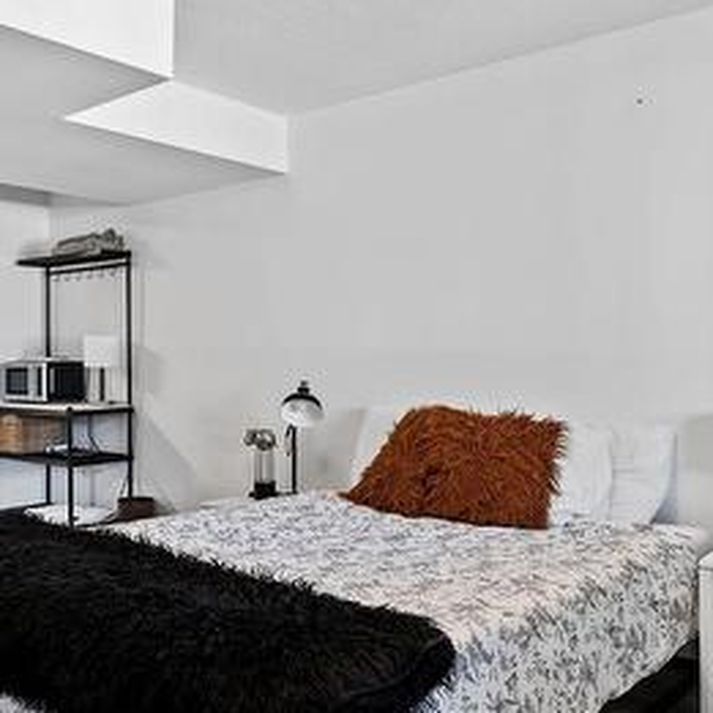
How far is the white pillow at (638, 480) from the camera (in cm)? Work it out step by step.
Opposite edges: (646, 423), (640, 525)
Actual size ≈ 37.0 cm
Size in the image = √((646 − 640)² + (525 − 423)²) = 102 px
Focal length ≈ 850 px
Distance from the camera = focal length × actual size / size in the image = 850 × 37.0 / 102 = 308.3 cm
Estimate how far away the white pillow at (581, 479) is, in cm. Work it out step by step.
Opposite edges: (592, 425), (577, 520)
Actual size ≈ 35.2 cm
Size in the image = √((592 − 577)² + (520 − 425)²) = 96 px
Distance from the camera = focal length × actual size / size in the image = 850 × 35.2 / 96 = 311.7 cm
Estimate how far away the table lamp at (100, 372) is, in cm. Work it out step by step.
Opposite edges: (100, 334), (104, 402)
Actual size ≈ 41.6 cm
Size in the image = √((104 − 100)² + (402 − 334)²) = 68 px
Distance from the camera = focal length × actual size / size in the image = 850 × 41.6 / 68 = 520.0 cm
